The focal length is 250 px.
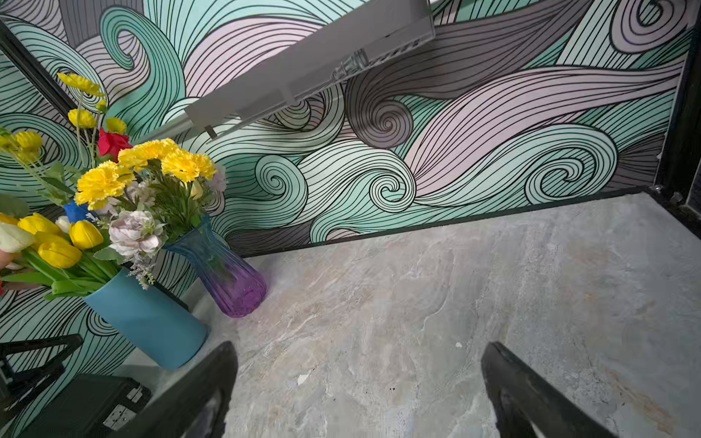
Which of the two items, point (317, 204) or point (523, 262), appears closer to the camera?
point (523, 262)

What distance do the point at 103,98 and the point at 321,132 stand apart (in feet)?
1.622

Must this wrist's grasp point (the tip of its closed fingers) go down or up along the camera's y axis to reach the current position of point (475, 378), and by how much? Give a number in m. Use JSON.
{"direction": "down", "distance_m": 0.141}

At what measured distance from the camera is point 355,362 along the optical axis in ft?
1.265

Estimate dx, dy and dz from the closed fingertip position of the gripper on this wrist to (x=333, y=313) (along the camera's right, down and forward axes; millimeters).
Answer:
(-46, 125, 384)

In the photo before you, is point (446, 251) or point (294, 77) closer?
point (294, 77)

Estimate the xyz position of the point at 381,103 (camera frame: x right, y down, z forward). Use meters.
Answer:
(0.050, -0.210, 0.488)

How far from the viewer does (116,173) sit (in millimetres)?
372

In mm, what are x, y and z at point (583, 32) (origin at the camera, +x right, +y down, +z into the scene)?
(331, -252, 357)

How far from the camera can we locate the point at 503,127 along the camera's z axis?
0.455 meters

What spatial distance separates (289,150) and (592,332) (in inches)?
23.99

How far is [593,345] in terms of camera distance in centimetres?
29.4

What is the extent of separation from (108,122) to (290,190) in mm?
446

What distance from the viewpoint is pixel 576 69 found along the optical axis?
38.4 centimetres

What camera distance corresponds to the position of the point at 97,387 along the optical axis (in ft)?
1.523

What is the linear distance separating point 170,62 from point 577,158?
2.747 feet

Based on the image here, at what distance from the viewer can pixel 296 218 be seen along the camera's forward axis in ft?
2.315

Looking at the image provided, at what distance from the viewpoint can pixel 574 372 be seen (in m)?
0.281

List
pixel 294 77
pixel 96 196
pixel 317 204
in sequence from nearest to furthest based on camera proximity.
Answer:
pixel 294 77, pixel 96 196, pixel 317 204

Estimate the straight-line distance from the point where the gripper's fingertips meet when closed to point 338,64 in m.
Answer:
0.322

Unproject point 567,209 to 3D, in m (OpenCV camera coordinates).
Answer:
(0.381, -0.012, 0.444)

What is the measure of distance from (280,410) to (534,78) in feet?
2.083

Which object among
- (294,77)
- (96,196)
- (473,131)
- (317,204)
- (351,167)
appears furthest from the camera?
(317,204)

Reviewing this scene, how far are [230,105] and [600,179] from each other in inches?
26.09

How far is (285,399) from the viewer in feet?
1.254

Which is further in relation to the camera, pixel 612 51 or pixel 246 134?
pixel 246 134

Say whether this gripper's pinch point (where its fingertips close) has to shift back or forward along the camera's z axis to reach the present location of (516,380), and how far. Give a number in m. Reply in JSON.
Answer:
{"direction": "back", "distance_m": 0.018}
